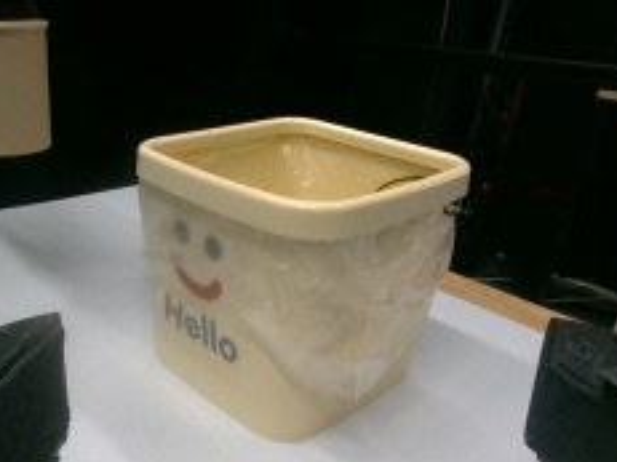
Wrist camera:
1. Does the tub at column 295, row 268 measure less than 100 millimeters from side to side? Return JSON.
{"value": false}
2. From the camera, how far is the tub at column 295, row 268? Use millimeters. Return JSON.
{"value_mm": 284}
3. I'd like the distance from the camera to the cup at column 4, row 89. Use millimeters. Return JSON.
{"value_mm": 371}
